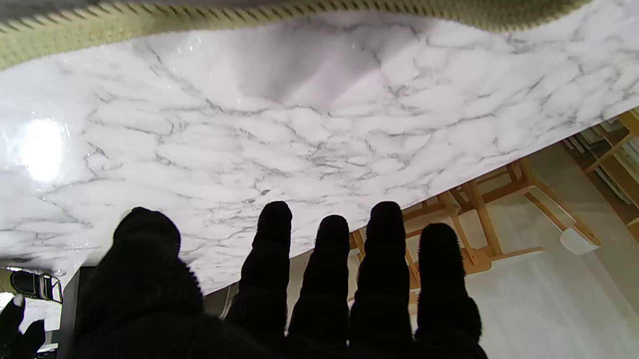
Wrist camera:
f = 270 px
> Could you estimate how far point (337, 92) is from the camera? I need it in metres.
0.189 m.
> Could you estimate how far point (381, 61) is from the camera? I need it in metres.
0.173 m.
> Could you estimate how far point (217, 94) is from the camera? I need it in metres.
0.167 m.
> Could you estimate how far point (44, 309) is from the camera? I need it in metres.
0.544 m.
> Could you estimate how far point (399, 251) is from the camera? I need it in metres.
0.124 m.
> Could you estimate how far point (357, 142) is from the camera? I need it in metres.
0.254 m.
